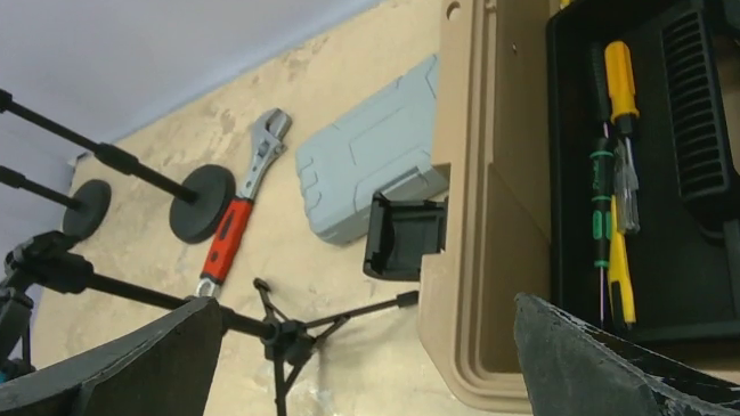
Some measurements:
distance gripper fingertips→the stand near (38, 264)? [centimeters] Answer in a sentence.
The stand near (38, 264) lies roughly 20.7 cm from the fingertips.
